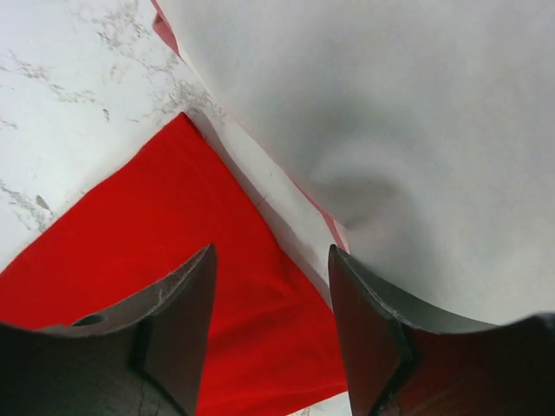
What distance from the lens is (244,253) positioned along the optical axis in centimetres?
22.3

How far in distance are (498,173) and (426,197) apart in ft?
0.065

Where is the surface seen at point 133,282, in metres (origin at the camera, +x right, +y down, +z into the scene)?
(-0.105, 0.055, 0.249)

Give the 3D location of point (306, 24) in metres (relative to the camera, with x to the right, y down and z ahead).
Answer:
(0.009, -0.054, 0.099)

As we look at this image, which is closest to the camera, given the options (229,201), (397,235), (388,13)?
(388,13)

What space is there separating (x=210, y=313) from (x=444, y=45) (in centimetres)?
11.9

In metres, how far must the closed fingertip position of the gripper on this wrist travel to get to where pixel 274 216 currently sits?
0.071

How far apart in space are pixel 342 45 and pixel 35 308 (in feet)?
1.023

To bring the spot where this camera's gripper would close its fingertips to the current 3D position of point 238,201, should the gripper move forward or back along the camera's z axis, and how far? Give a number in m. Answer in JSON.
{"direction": "forward", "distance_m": 0.072}

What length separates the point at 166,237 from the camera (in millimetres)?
237

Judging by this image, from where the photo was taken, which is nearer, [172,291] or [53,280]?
[172,291]

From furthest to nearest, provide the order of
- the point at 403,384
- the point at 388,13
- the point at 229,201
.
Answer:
the point at 229,201, the point at 388,13, the point at 403,384

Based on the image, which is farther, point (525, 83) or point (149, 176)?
point (149, 176)

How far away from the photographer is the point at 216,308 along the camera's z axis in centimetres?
23.3

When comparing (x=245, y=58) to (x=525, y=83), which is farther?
(x=245, y=58)

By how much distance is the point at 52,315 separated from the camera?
10.81 inches

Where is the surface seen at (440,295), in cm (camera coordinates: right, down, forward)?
(5.4, 2.8, 11.1)

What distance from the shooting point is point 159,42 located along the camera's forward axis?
0.221 metres

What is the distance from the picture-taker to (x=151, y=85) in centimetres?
22.7

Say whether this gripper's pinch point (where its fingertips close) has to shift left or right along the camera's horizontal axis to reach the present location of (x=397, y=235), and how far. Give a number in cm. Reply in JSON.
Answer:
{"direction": "right", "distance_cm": 4.2}

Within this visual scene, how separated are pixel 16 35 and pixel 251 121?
0.798 ft

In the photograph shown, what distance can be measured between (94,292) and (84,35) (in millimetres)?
188

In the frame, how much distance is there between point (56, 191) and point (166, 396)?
23.5 cm

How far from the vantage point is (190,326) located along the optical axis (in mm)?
104

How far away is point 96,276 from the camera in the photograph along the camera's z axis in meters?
0.257

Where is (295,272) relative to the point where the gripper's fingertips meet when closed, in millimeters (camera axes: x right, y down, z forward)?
(14, 20, 67)

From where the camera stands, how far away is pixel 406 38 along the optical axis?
0.092 metres
